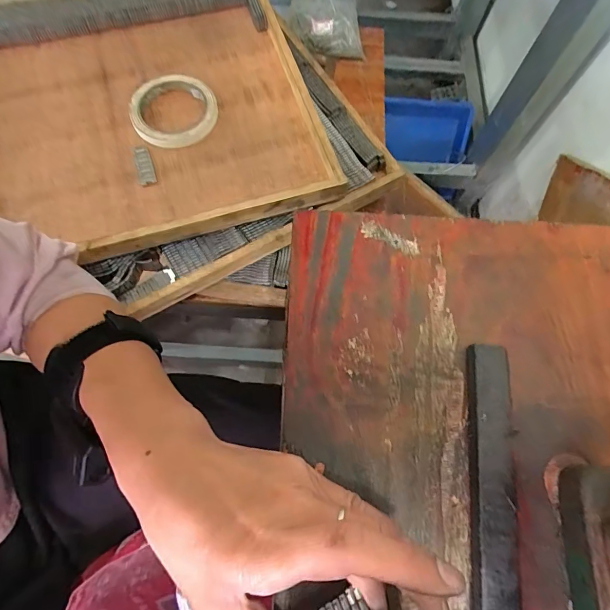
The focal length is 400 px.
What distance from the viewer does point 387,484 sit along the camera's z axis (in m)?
0.221

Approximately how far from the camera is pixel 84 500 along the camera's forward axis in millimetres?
392

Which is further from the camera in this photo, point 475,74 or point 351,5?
point 475,74

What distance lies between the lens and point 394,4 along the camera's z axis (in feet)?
4.638

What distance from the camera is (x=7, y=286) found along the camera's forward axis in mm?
256

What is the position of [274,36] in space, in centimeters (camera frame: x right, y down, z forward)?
(-4.2, -37.2, 55.4)

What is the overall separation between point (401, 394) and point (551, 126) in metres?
0.846

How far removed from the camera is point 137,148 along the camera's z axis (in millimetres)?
471

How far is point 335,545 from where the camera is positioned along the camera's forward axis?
142 mm

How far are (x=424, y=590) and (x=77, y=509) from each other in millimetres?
379

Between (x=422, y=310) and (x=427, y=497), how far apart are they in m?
0.109

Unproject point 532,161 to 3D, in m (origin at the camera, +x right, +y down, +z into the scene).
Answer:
(0.505, -0.318, 0.889)

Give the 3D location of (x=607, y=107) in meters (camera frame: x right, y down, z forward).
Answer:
(0.520, -0.339, 0.687)

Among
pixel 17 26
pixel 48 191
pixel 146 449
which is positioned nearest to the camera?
pixel 146 449

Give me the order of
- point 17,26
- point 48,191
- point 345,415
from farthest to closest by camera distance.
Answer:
point 17,26, point 48,191, point 345,415

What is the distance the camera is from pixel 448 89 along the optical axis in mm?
1292

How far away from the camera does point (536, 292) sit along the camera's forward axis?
262 mm

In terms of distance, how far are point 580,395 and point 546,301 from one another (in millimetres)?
61

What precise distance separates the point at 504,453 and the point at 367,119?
0.521m

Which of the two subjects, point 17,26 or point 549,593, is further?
point 17,26

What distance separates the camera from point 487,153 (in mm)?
966

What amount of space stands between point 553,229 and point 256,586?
0.276m
